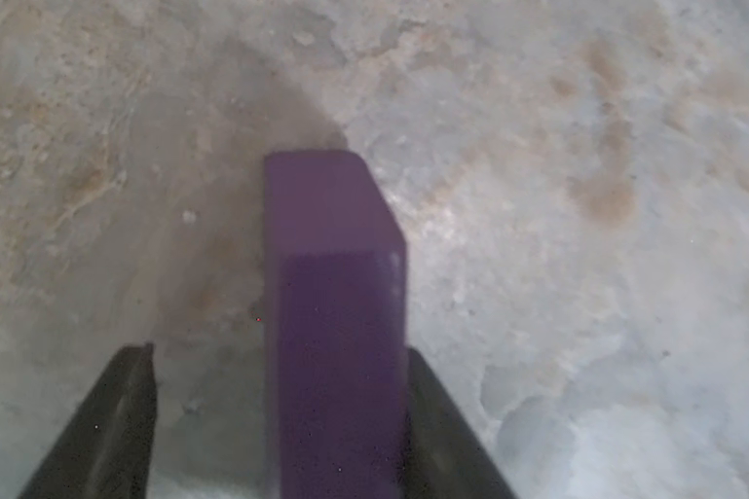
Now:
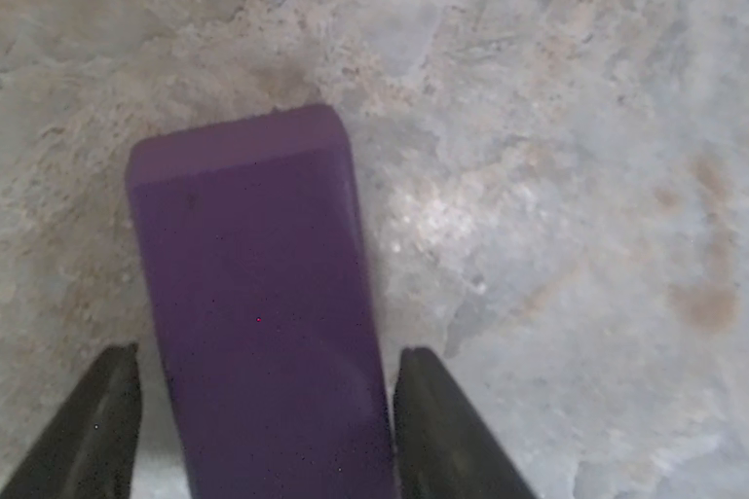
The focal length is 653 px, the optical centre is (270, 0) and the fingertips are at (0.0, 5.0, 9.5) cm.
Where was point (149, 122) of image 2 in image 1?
[29, 1]
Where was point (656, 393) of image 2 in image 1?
[559, 291]
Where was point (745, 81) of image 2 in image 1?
out of view
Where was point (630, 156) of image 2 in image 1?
[525, 43]
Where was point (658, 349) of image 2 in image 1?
[560, 245]
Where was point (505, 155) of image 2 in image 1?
[401, 41]
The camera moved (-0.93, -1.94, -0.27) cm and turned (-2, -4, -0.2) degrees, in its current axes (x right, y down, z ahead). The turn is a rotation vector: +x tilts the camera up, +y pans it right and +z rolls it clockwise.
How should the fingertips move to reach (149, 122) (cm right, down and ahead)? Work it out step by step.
Match in image 1: (29, 1)
Lens distortion: small
Without the rotation = (29, 1) rotated by (2, 4, 0.2) degrees = (79, -22)
Shift in y = -22 - 122 = -144 px
Pixels from centre = -22 - 0 = -22 px
Depth = (focal length * move down - pixels from centre * move ahead) / shift = (653 * (-1.94) - (-22) * (-0.27)) / (-144) = (-1266.82 - 5.94) / (-144) = -1272.76 / (-144) = 8.8 cm
Right of the camera ~ -1.6 cm
Down from the camera ~ 1.5 cm
From the fingertips = (right, down, depth) - fingertips = (-1.6, 1.5, 8.8) - (0.0, 5.0, 9.5) = (-1.6, -3.5, -0.7) cm
Between the fingers? no
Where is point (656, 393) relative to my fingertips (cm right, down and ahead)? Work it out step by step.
Match in image 1: (559, 291)
Lens distortion: small
Without the rotation = (559, 291) rotated by (2, 4, 0.2) degrees = (609, 275)
Shift in y = 275 - 393 = -118 px
Pixels from centre = 275 - 0 = 275 px
Depth = (focal length * move down - pixels from centre * move ahead) / shift = (653 * (-1.94) - 275 * (-0.27)) / (-118) = (-1266.82 - (-74.25)) / (-118) = -1192.57 / (-118) = 10.1 cm
Right of the camera ~ 6.0 cm
Down from the camera ~ 5.6 cm
From the fingertips = (right, down, depth) - fingertips = (6.0, 5.6, 10.1) - (0.0, 5.0, 9.5) = (6.0, 0.6, 0.6) cm
Between the fingers? no
